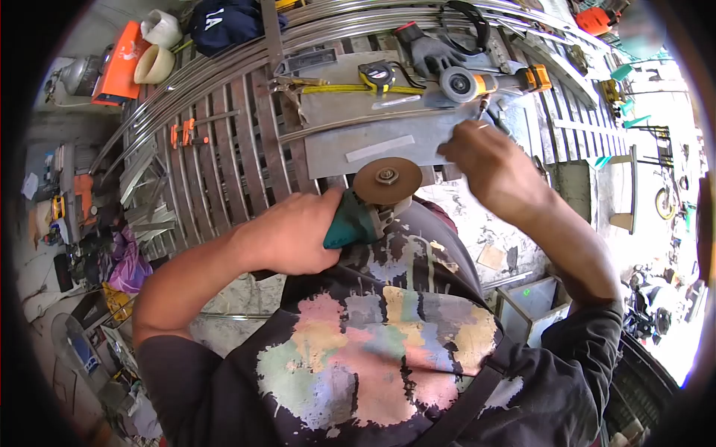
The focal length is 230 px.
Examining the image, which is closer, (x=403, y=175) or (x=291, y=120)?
(x=403, y=175)

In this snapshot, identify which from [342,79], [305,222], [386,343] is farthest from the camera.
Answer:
[342,79]

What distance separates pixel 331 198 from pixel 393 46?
522mm

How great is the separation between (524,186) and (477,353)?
174 mm

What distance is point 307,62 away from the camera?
0.489m

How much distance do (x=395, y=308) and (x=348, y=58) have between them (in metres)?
0.606

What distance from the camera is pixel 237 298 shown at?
1661mm

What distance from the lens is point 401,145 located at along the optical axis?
56.1cm

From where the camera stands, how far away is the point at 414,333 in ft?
0.717

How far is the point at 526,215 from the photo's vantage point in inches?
7.71

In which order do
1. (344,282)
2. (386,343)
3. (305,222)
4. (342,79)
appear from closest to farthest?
(386,343) → (305,222) → (344,282) → (342,79)

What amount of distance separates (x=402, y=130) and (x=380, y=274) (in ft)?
1.376

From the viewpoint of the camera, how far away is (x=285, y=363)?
0.181m

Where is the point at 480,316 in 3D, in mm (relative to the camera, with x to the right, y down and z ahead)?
(135, 101, 227)

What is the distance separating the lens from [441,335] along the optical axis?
0.211m

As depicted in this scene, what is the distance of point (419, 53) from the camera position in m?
0.461

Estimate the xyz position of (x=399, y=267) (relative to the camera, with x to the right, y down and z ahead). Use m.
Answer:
(0.045, 0.049, 0.287)

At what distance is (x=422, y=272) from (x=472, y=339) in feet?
0.362

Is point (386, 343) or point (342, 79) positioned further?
point (342, 79)

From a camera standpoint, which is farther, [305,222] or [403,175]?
[403,175]

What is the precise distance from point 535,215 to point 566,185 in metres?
1.747

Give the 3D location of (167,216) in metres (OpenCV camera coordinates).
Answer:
(-0.709, -0.045, 0.602)

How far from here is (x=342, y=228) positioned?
0.964ft
